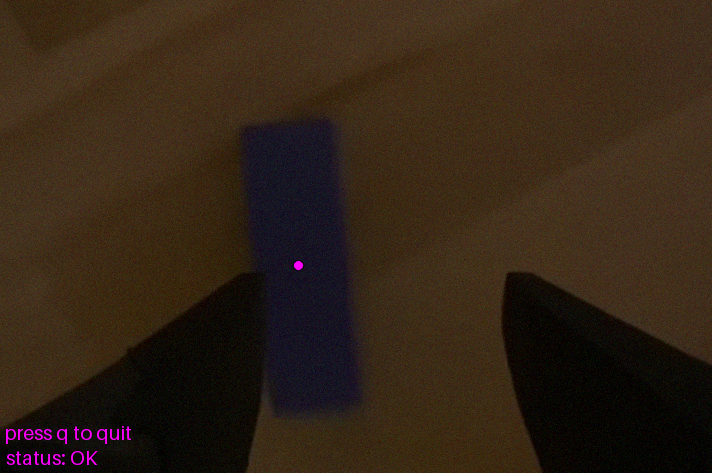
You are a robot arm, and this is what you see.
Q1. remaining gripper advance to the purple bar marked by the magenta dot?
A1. Approximately 0.067 m.

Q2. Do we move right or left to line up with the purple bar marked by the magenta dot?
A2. Left.

